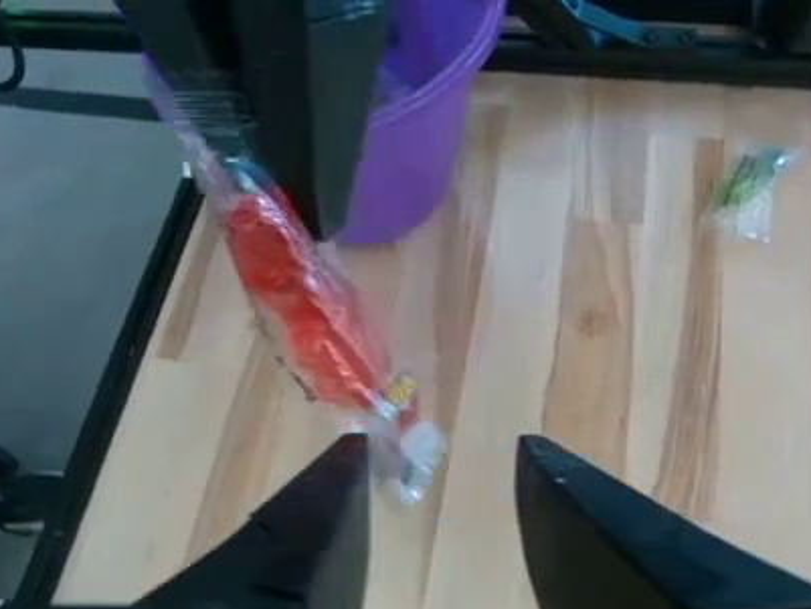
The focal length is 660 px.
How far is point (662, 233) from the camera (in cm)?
37.7
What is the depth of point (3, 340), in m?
1.382
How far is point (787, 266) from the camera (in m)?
0.359
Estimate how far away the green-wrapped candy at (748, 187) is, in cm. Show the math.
Real size ≈ 2.8 cm
Edges: (724, 180), (774, 196)
Size in pixels = √((774 − 724)² + (196 − 180)²) = 52 px
Depth = focal length × real size / size in pixels = 660 × 2.8 / 52 = 35.5 cm
